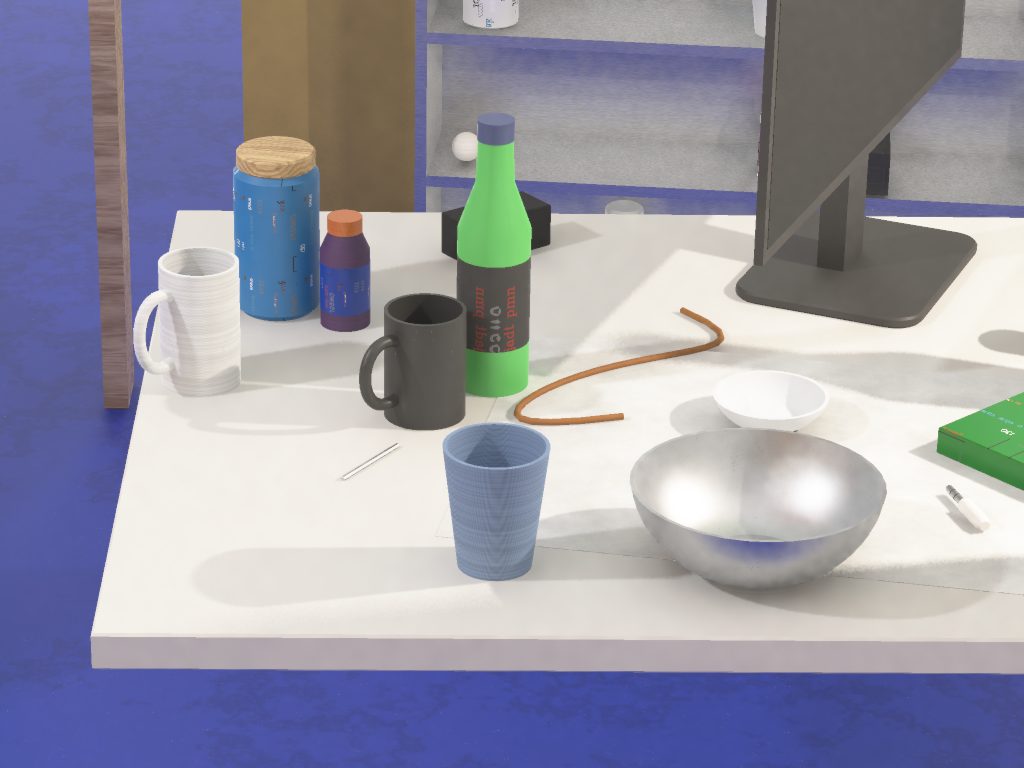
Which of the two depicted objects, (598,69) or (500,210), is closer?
(500,210)

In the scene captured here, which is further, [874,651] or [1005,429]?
[1005,429]

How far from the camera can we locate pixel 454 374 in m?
2.603

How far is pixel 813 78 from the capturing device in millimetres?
2671

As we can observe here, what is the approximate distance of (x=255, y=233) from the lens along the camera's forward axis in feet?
9.084

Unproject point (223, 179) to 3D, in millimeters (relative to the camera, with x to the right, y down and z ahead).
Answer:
(-441, -312, 4981)

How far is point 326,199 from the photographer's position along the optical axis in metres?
4.688

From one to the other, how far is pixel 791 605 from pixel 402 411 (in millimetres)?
409

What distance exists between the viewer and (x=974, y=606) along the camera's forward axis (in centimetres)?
235.9

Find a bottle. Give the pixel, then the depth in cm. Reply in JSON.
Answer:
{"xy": [345, 273], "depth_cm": 276.4}

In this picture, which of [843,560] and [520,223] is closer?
[843,560]

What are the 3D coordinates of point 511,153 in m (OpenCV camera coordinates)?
(0.000, -0.184, 2.605)

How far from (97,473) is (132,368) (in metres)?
0.253

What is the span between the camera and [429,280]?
2.893m

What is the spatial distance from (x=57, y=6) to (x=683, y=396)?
10.708 ft

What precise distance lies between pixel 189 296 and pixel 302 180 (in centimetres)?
18.6

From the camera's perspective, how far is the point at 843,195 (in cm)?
287.3

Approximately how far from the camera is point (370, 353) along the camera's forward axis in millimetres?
2571
